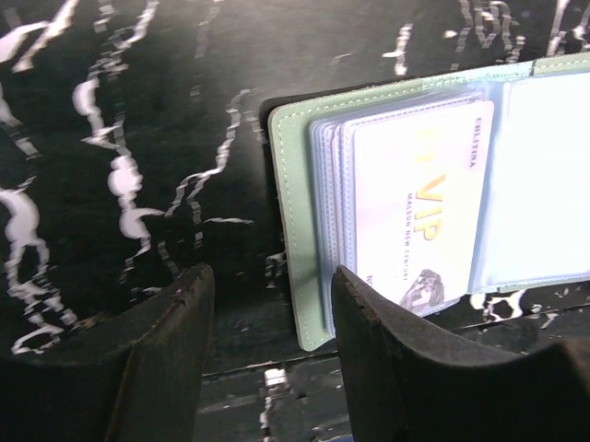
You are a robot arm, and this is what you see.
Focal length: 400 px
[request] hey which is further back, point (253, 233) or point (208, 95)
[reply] point (253, 233)
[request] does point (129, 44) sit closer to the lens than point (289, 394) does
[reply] yes
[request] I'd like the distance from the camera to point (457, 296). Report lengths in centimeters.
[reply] 17.8 centimetres
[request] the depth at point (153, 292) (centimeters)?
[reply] 14.5 centimetres
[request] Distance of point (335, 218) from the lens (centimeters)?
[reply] 14.3 centimetres
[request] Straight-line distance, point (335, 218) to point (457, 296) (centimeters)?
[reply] 7.5 centimetres
